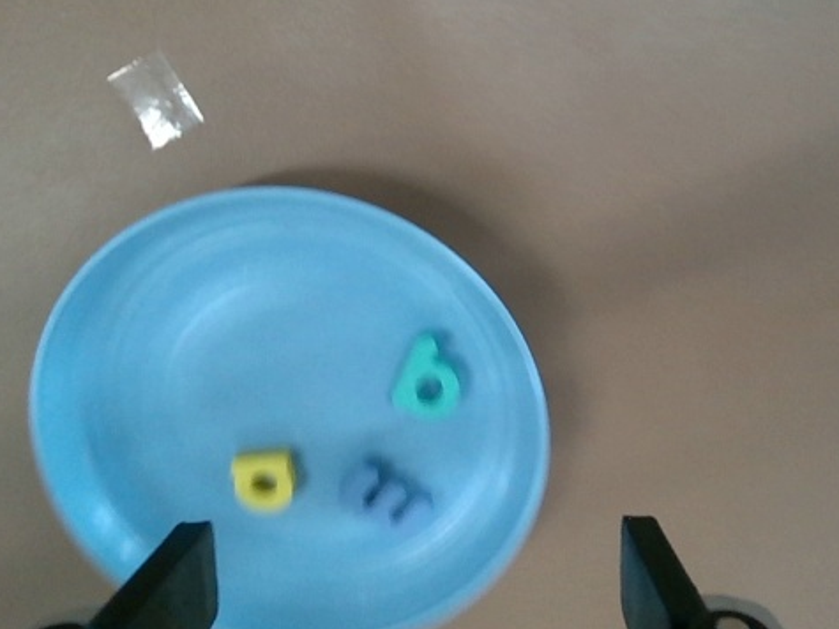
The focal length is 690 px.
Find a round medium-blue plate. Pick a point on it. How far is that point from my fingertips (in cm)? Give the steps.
Where the fingertips would meet: pixel (421, 531), depth: about 16.4 cm
Round medium-blue plate: pixel (142, 354), depth: about 27.1 cm
Ahead = object depth - fingertip depth = 27.1 - 16.4 = 10.7 cm
Right of the fingertips: about -11.8 cm
Down from the fingertips: about -3.0 cm
Straight-line distance = sqrt(ahead^2 + right^2 + down^2) = sqrt(10.7^2 + (-11.8)^2 + (-3.0)^2) = 16.2 cm
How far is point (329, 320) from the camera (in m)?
0.270
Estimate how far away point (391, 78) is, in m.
0.249
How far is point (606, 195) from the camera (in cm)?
26.1
